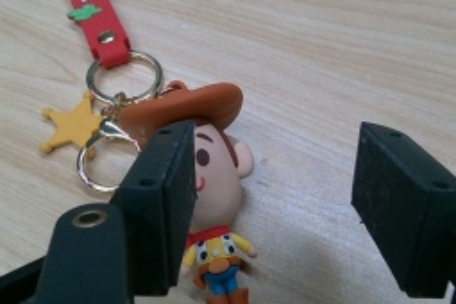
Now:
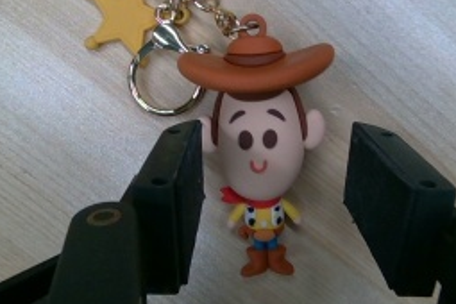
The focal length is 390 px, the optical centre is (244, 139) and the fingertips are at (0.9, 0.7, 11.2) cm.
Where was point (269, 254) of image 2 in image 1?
[231, 298]
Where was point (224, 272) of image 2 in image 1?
out of view
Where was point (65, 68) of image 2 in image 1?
[18, 174]
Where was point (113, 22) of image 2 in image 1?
[65, 129]
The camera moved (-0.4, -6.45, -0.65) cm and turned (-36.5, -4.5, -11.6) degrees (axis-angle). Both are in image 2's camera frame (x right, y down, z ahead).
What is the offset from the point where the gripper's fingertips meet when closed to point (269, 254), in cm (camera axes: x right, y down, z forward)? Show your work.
Match in image 1: (231, 298)
Lens distortion: small
With the camera's turn undone = (231, 298) rotated by (36.5, 4.5, 11.6) degrees = (257, 39)
Shift in y = 39 - 254 = -215 px
Pixels from centre = 39 - 139 = -100 px
Depth = (focal length × move down - pixels from centre × move ahead) / shift = (390 × (-6.45) - (-100) × (-0.65)) / (-215) = (-2515.5 - 65) / (-215) = -2580.5 / (-215) = 12.0 cm
Right of the camera = (x - centre x) × depth / focal length = (269 - 244) × 12.0 / 390 = 0.8 cm
Down from the camera = (y - centre y) × depth / focal length = (254 - 139) × 12.0 / 390 = 3.5 cm
From the fingertips = (right, down, depth) - fingertips = (0.8, 3.5, 12.0) - (0.9, 0.7, 11.2) = (-0.1, 2.8, 0.8) cm
Between the fingers? no
